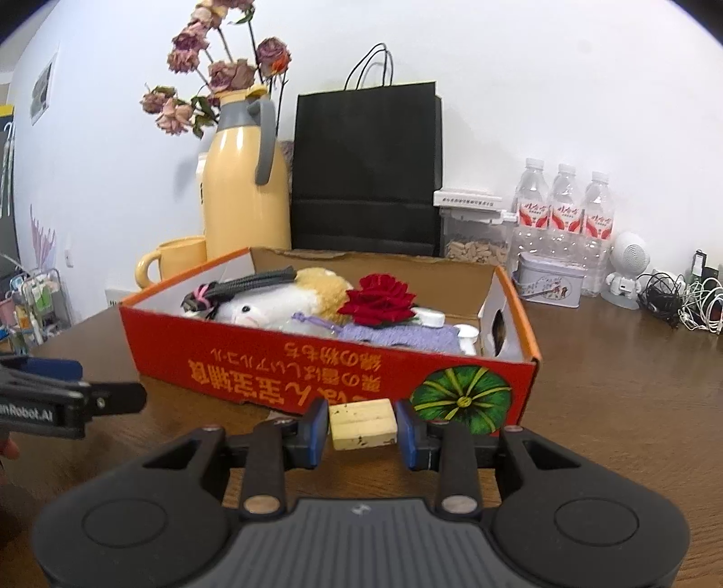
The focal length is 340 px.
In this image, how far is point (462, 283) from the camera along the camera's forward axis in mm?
380

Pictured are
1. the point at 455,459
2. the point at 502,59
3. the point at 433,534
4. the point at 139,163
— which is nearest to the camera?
the point at 433,534

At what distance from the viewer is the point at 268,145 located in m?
0.386

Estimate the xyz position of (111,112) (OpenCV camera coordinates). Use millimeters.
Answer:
(-875, -746, 740)

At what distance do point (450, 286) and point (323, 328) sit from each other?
0.669 ft

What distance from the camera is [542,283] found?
451 mm

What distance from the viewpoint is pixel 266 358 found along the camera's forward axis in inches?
8.18

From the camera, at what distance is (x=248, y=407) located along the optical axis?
0.239m

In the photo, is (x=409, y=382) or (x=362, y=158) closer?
(x=409, y=382)

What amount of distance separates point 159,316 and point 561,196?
0.605 m

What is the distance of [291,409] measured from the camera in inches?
8.81

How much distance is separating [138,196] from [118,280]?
14.20 inches

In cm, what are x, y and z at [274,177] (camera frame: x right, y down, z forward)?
(-12.7, -21.8, 44.5)

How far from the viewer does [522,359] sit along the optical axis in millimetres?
185

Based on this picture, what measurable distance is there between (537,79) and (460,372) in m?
0.602

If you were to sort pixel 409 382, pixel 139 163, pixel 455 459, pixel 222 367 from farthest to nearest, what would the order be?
pixel 139 163
pixel 222 367
pixel 409 382
pixel 455 459

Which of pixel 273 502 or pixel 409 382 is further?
pixel 409 382

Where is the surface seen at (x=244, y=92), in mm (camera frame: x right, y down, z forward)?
(-174, -345, 385)

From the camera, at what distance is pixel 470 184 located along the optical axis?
55.9cm

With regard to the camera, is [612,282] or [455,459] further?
[612,282]

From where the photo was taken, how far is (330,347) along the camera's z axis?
19.0cm

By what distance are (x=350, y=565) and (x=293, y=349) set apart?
0.164m

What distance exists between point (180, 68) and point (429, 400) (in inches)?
28.32
